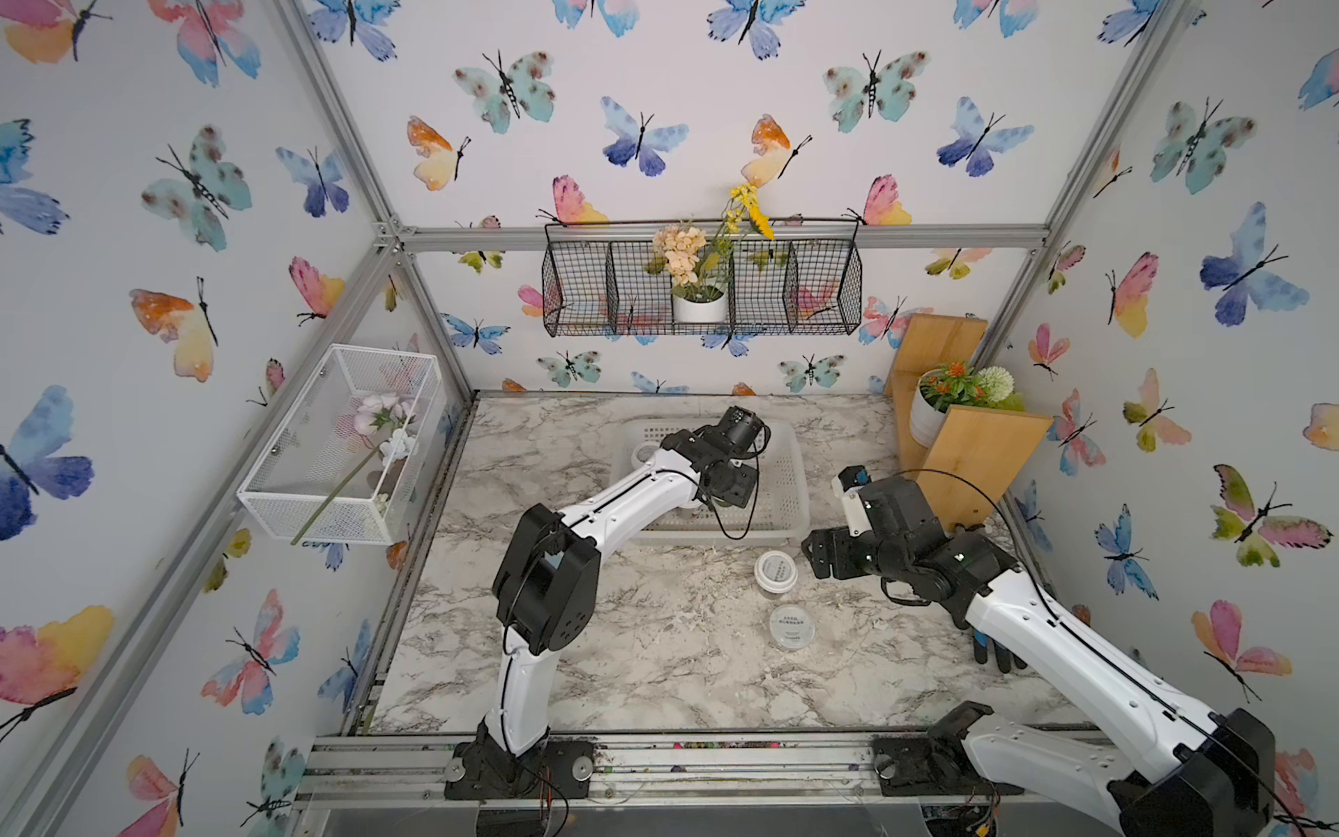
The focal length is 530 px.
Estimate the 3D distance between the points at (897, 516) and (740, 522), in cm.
44.8
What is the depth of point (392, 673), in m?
0.846
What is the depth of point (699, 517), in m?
1.017
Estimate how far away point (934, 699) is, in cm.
81.5
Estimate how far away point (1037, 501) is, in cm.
103.5
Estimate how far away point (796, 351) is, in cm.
117.4
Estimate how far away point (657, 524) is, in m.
1.009
